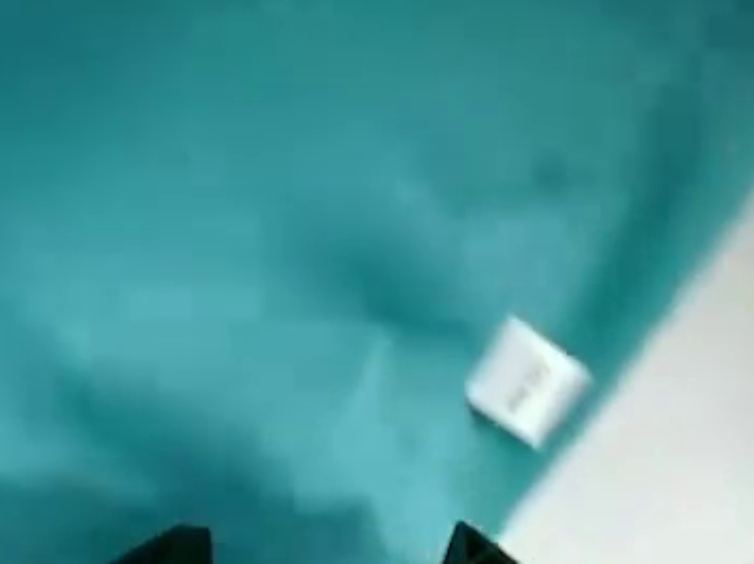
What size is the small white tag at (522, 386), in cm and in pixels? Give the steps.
Actual span ~ 1.7 cm
Edges: (496, 426), (552, 343)
Span in pixels = sqrt((552 - 496)**2 + (426 - 343)**2) = 100 px
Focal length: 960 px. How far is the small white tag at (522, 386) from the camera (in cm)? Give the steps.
Depth = focal length * actual span / span in pixels = 960 * 1.7 / 100 = 16.3 cm
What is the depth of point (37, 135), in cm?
13.2
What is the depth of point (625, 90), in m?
0.141
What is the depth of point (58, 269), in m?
0.140
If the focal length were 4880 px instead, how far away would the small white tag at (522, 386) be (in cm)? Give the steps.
Depth = focal length * actual span / span in pixels = 4880 * 1.7 / 100 = 83.0 cm
